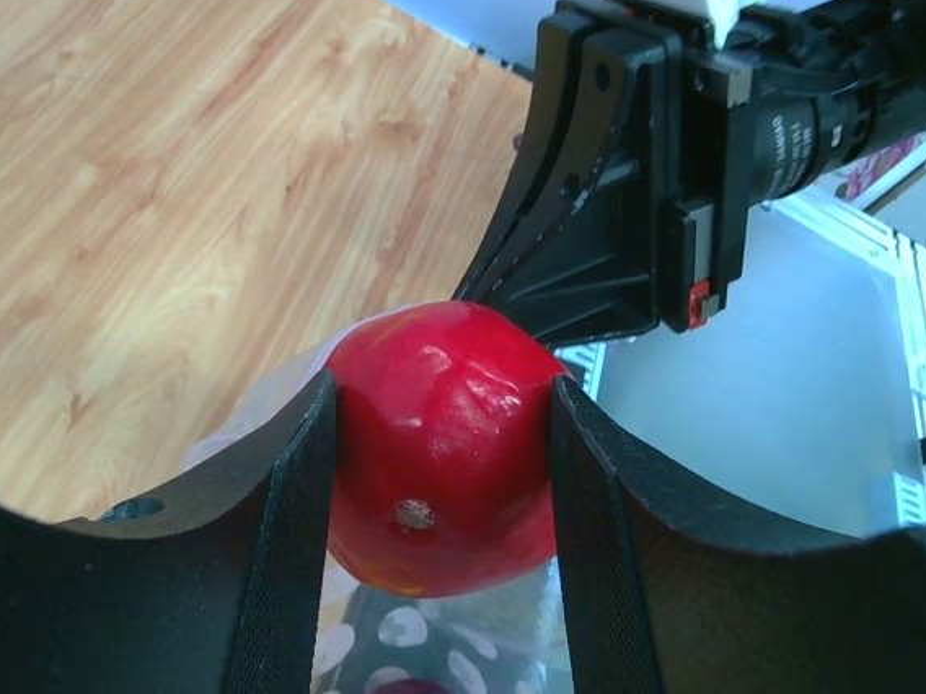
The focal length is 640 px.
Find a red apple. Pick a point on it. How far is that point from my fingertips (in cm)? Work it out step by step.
Where the fingertips would meet: pixel (446, 395), depth ≈ 14.9 cm
Red apple: pixel (442, 502), depth ≈ 13.2 cm
Ahead = object depth - fingertip depth = 13.2 - 14.9 = -1.7 cm
Right of the fingertips ≈ -0.1 cm
Down from the fingertips ≈ 2.0 cm
Total distance = √(ahead² + right² + down²) = √((-1.7)² + (-0.1)² + 2.0²) = 2.6 cm
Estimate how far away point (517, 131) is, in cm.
65.6
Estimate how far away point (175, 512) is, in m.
0.07
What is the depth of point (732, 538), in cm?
6.3
